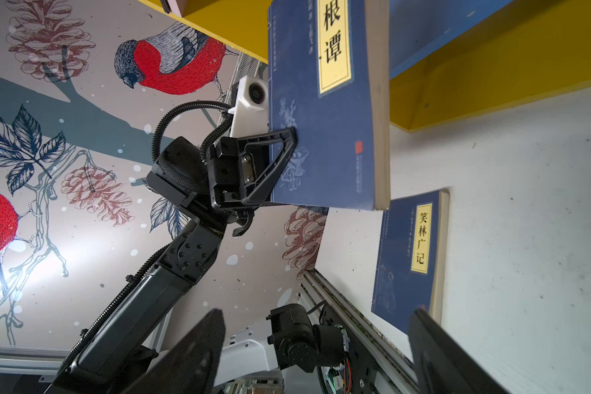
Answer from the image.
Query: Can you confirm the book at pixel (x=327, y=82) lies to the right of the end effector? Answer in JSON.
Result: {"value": true}
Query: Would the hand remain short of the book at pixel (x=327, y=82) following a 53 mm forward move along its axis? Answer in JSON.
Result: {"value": true}
